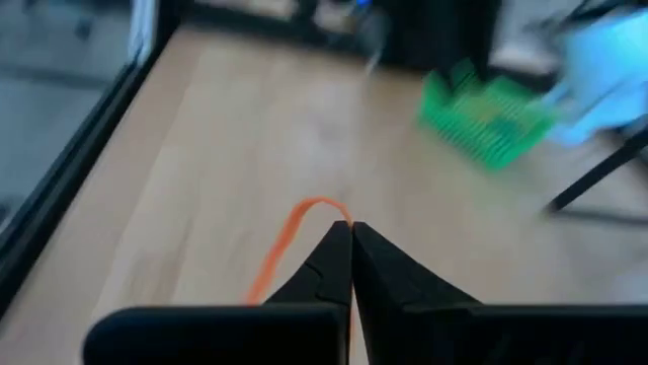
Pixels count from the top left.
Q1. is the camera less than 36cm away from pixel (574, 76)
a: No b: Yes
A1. a: No

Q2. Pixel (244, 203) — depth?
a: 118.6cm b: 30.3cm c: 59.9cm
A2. b: 30.3cm

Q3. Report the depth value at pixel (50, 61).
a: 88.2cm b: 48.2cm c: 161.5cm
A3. c: 161.5cm

